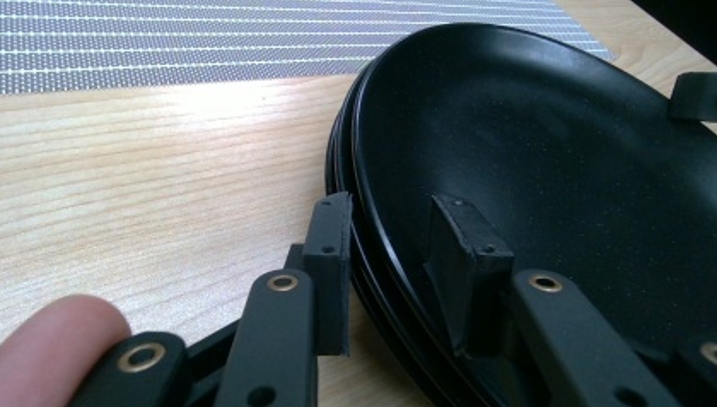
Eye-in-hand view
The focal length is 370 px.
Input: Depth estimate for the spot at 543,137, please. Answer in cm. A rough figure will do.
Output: About 20 centimeters.
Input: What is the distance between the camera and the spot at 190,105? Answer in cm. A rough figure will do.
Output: 17 centimeters from the camera.
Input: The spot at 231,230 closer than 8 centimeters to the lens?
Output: Nope.
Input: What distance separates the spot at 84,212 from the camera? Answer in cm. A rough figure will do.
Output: Its depth is about 13 centimeters.
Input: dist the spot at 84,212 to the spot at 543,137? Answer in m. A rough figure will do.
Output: It's about 0.21 meters.
